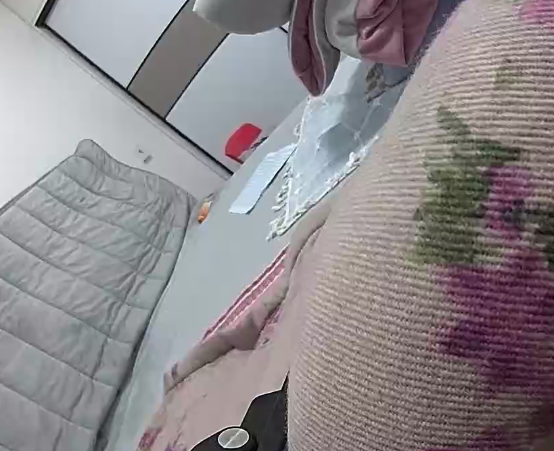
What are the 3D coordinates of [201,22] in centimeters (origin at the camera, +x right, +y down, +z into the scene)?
(-44.0, -102.5, 195.5)

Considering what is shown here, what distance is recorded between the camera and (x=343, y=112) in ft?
2.67

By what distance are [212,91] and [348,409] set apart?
7.344 feet

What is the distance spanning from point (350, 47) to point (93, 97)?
1896 millimetres

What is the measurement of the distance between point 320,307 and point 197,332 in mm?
724

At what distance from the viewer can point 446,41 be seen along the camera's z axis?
0.06 metres

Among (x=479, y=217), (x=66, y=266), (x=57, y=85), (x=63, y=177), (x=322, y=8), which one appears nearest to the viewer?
(x=479, y=217)

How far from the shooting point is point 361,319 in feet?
0.19

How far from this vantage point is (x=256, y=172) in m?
1.22

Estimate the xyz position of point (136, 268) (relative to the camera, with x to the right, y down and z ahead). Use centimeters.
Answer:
(-45.6, 12.8, 128.2)

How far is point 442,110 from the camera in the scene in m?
0.05

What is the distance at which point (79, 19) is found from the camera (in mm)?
1997

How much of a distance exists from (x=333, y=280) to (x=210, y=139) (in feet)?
7.58

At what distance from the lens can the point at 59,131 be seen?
1.69 meters

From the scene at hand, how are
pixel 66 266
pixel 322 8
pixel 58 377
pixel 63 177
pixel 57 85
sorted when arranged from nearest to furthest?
pixel 322 8 < pixel 58 377 < pixel 66 266 < pixel 63 177 < pixel 57 85

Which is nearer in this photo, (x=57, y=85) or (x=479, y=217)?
(x=479, y=217)

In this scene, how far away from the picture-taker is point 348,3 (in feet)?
1.64

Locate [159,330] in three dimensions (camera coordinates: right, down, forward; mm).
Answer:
(-317, 263, 1047)

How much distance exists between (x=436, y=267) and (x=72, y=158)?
1733 millimetres

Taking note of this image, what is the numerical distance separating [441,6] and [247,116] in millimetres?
1780

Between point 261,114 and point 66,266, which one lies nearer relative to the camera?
point 66,266

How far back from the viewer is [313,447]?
6.4 centimetres

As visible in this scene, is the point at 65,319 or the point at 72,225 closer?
the point at 65,319
